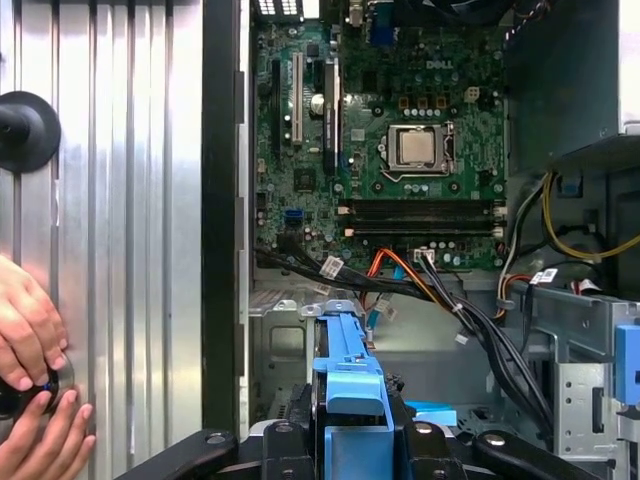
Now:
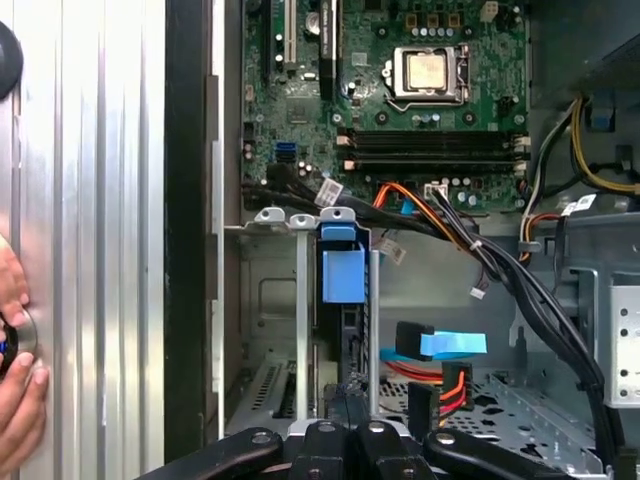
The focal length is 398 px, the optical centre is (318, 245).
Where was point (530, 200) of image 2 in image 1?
[507, 260]
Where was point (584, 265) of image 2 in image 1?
[547, 328]
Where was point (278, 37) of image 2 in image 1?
[286, 118]
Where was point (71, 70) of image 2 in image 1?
[103, 140]
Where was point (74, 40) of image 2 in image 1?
[105, 114]
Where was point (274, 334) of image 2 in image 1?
[283, 375]
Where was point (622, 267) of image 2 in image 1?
[575, 337]
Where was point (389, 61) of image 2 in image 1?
[384, 137]
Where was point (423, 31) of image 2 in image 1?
[414, 111]
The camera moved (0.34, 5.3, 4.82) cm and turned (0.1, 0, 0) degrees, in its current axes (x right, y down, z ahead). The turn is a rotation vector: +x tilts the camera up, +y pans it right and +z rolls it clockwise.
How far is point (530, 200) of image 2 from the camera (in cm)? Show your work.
In image 1: (507, 260)
Lens distortion: small
Without the rotation = (507, 260) rotated by (-0.1, 0, 0) degrees = (507, 261)
Disparity in y = 261 − 200 = 61 px
Pixels from centre = 261 − 245 = 16 px
Depth = (focal length × move down − pixels from centre × move ahead) ÷ disparity = (398 × 5.3 − 16 × 4.82) ÷ 61 = (2109.4 − 77.12) ÷ 61 = 2032.28 ÷ 61 = 33.3 cm
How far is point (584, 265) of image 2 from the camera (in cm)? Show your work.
In image 1: (547, 328)
Lens distortion: small
Without the rotation = (547, 328) rotated by (-0.1, 0, 0) degrees = (547, 329)
Disparity in y = 329 − 265 = 64 px
Pixels from centre = 329 − 245 = 84 px
Depth = (focal length × move down − pixels from centre × move ahead) ÷ disparity = (398 × 5.3 − 84 × 4.82) ÷ 64 = (2109.4 − 404.88) ÷ 64 = 1704.52 ÷ 64 = 26.6 cm
